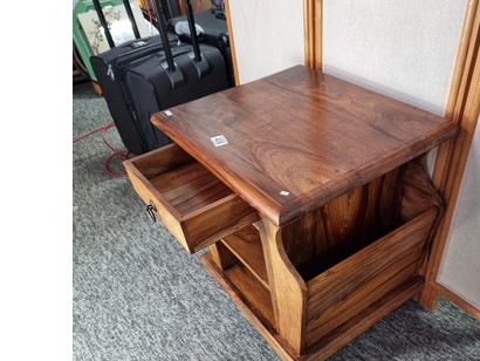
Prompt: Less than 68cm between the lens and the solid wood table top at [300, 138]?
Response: no

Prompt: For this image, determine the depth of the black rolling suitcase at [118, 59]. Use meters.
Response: It's about 2.051m away.

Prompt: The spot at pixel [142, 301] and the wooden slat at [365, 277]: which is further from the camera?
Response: The spot at pixel [142, 301] sits farther back.

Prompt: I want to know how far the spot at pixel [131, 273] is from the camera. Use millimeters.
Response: The spot at pixel [131, 273] sits about 1810mm away.

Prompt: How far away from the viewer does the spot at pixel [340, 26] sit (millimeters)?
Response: The spot at pixel [340, 26] sits about 1379mm away.

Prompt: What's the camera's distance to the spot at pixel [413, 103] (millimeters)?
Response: That's 1316mm.

